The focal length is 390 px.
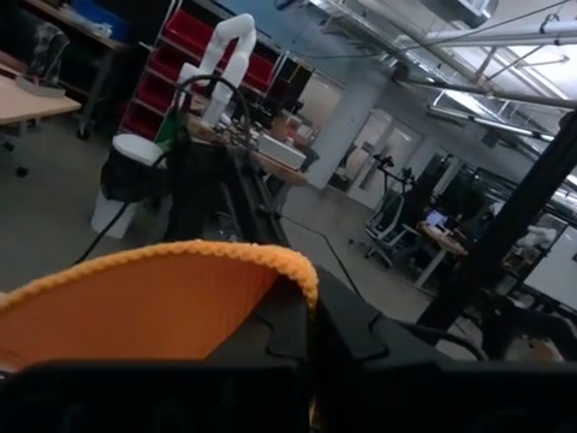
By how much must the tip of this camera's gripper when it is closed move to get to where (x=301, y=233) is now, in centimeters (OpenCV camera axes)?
(13.8, 18.6, 448.3)

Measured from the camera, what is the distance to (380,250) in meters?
5.154

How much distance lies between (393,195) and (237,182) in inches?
199.11

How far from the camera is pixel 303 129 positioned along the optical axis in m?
3.096

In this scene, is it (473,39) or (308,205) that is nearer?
(473,39)

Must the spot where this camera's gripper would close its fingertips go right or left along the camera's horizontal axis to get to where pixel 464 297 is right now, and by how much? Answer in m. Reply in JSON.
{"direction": "right", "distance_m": 0.252}

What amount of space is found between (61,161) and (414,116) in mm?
4396

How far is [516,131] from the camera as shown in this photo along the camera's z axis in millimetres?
5021

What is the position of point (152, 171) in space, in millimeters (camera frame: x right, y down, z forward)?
(-900, -296, 2532)

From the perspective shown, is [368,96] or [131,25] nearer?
[131,25]

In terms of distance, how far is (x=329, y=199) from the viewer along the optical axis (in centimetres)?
550.7

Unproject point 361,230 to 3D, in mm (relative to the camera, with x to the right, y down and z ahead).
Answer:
(976, 188, 5298)

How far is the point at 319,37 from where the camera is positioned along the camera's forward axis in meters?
5.303

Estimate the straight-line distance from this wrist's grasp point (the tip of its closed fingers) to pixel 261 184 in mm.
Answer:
365

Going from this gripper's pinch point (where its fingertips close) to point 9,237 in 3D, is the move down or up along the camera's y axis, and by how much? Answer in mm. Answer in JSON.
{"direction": "down", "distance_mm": 93}

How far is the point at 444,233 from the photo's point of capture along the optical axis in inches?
185.78

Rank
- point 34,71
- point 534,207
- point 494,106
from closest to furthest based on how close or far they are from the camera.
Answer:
point 534,207 → point 34,71 → point 494,106

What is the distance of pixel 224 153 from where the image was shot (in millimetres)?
480

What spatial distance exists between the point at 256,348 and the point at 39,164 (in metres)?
3.455

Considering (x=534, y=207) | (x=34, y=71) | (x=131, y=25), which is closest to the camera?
(x=534, y=207)

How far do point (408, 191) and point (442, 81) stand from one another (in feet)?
4.958

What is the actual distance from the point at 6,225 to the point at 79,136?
203.2cm

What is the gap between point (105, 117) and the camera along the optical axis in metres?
4.178

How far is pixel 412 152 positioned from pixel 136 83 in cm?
365.3

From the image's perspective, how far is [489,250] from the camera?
55.8 cm

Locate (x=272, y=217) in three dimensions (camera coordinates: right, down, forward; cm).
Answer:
(-1.9, 0.1, 43.5)

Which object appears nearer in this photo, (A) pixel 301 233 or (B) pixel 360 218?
(A) pixel 301 233
